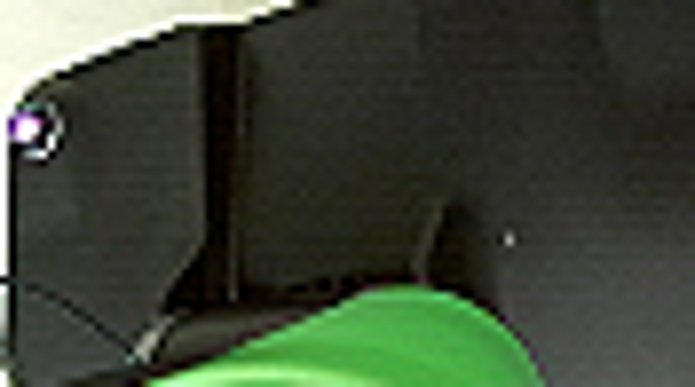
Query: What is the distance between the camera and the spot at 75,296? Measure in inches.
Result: ~25.0 in.
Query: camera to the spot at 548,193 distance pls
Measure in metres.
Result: ~0.419 m.
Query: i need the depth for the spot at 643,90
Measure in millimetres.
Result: ~400 mm.
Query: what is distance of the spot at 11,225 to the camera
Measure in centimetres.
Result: ~68.4 cm.
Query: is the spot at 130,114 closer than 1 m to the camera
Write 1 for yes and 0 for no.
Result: 1
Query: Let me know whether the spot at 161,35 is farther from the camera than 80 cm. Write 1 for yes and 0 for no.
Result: 0
